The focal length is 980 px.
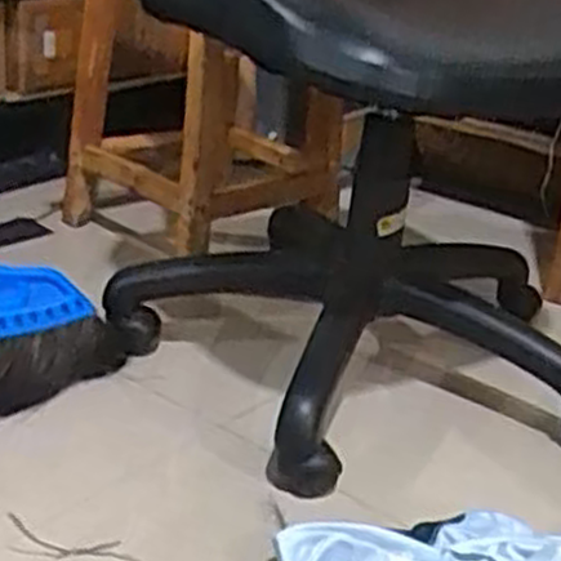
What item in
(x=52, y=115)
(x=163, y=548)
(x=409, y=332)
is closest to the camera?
(x=163, y=548)

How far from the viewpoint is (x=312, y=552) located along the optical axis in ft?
2.784

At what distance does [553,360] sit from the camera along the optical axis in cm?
110.6

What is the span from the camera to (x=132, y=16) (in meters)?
1.826

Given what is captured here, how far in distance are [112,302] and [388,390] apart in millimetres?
358

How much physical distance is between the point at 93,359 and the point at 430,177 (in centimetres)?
98.6

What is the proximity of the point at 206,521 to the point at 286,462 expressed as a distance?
10.2cm

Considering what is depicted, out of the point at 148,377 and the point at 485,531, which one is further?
the point at 148,377

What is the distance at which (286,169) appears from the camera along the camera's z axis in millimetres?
1691

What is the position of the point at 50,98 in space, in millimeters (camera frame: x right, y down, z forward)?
(-398, -315, 1772)

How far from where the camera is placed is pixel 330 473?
3.261 feet

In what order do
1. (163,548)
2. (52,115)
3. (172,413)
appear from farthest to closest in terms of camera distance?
(52,115) > (172,413) > (163,548)

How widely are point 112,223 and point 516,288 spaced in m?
0.678

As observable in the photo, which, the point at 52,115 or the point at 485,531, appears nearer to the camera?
the point at 485,531

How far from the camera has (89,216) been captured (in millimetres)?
1592

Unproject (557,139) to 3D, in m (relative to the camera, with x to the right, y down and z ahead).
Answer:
(0.474, -0.240, 1.664)

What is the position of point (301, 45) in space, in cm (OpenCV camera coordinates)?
(2.0, -21.3, 90.9)

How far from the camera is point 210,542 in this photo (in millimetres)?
928

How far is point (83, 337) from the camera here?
117.1 cm

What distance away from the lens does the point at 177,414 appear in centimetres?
112.8

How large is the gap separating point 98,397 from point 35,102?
813mm

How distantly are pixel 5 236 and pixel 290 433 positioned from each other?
77.0cm

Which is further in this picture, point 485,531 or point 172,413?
point 172,413
